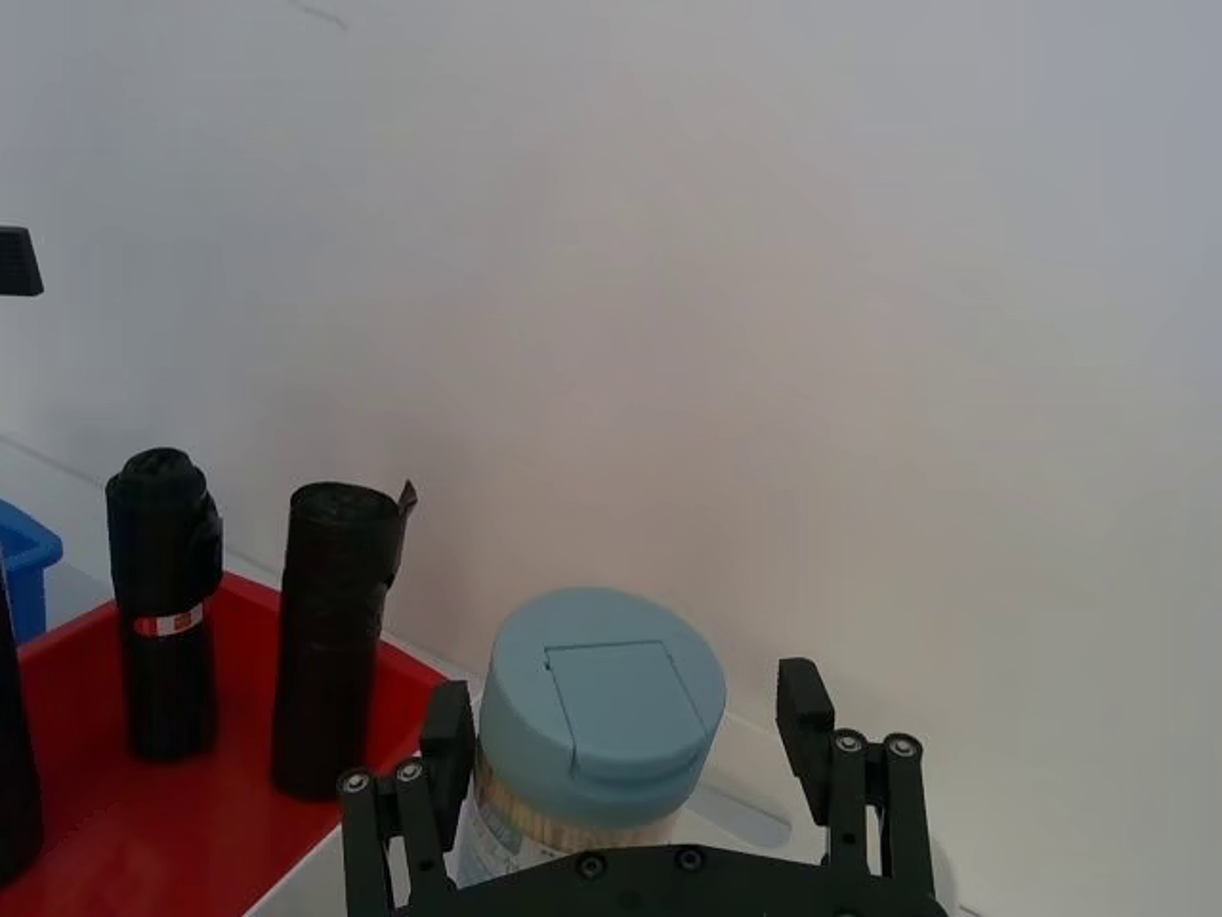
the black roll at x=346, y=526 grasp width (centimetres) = 4
